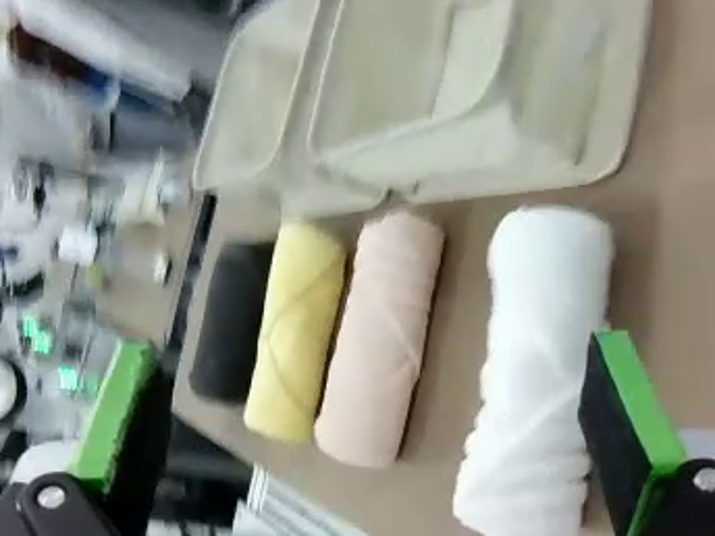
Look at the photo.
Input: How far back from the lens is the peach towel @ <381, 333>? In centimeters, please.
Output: 61.6 centimeters
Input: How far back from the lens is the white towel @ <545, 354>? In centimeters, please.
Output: 43.4 centimeters
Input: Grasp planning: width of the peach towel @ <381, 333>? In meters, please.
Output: 0.075 meters
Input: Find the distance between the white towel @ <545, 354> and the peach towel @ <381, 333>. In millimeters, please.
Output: 209 millimeters
